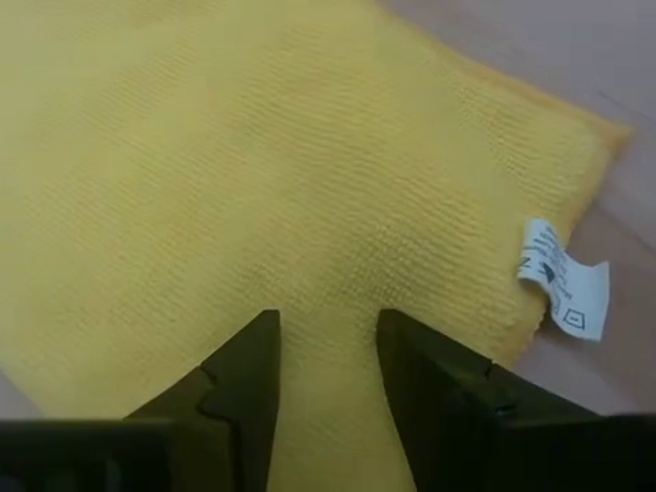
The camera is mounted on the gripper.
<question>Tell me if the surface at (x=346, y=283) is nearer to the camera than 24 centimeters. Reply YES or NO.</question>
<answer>YES.</answer>
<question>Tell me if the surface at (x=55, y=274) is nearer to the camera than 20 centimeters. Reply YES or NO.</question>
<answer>YES.</answer>
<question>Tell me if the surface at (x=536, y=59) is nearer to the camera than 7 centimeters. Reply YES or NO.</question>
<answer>NO.</answer>
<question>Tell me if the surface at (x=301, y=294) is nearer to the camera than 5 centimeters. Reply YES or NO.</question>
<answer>NO.</answer>
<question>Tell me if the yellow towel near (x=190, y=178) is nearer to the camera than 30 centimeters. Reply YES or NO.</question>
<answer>YES.</answer>
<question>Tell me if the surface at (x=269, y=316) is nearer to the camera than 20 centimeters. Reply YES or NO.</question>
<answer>YES.</answer>
